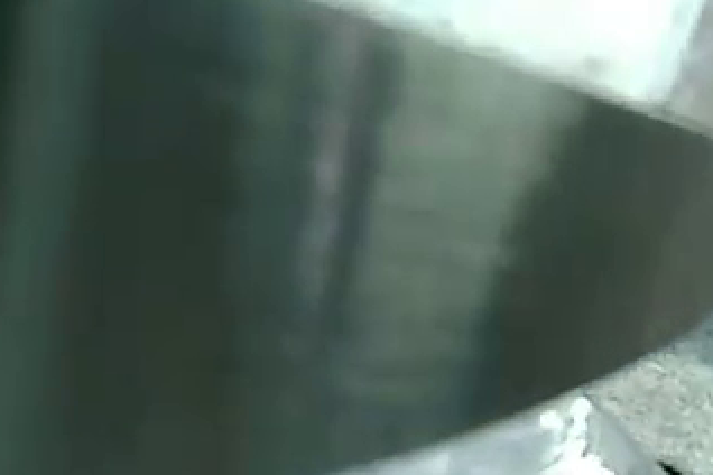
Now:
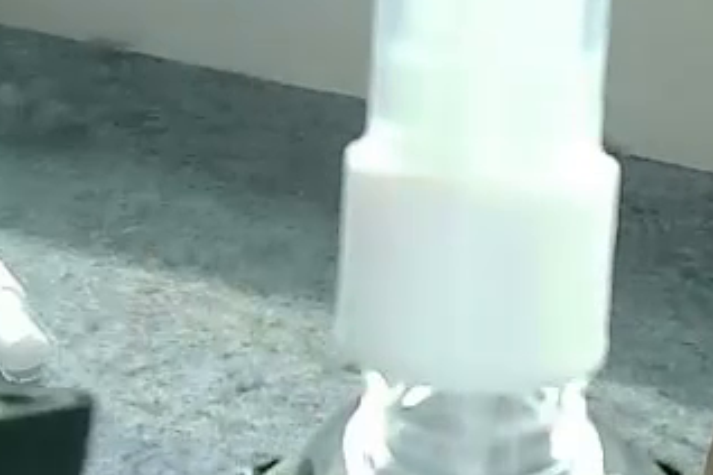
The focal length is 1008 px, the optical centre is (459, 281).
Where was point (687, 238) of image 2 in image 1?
out of view
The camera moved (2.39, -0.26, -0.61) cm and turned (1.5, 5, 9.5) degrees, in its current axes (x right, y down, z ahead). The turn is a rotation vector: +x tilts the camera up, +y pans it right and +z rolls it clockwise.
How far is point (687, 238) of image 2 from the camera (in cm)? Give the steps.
Same point in image 1: out of view, so can't triangulate
Depth ≈ 42.0 cm
